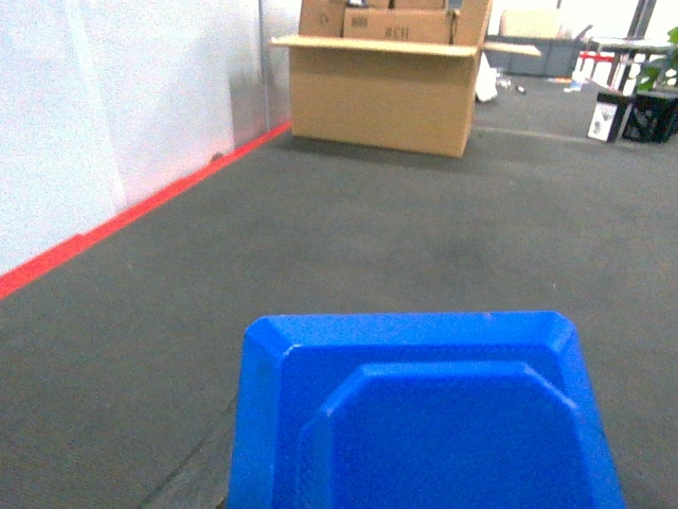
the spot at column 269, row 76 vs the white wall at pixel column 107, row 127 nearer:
white wall at pixel column 107, row 127
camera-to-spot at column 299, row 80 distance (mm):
1074
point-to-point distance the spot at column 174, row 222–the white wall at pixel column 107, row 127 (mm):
181
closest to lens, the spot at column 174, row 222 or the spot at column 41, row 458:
spot at column 41, row 458
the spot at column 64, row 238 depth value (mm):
641
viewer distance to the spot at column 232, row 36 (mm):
968
